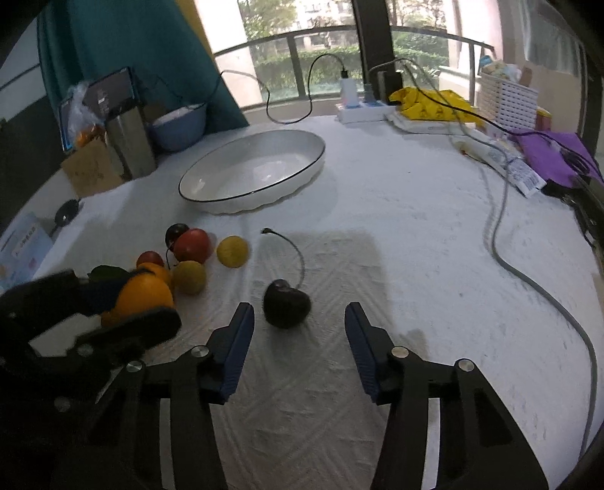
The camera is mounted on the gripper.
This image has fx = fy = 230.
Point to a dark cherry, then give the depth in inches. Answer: (x=286, y=303), 4.8 in
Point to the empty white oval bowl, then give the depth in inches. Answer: (x=302, y=140), 10.7 in
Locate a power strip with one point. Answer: (x=362, y=109)
